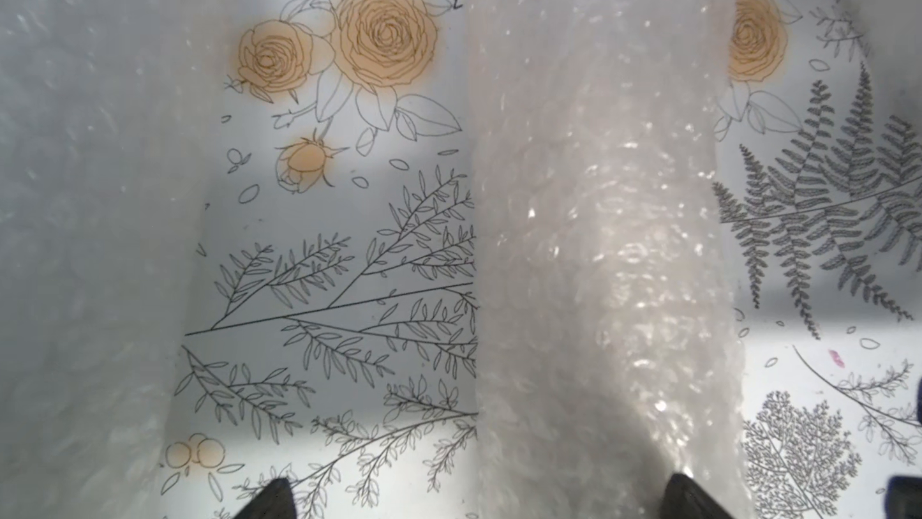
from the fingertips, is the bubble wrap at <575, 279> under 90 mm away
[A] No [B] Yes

B

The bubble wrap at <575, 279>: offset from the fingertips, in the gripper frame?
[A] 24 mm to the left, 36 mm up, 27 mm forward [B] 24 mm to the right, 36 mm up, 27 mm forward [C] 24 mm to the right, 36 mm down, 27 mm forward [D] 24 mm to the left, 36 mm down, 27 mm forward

B

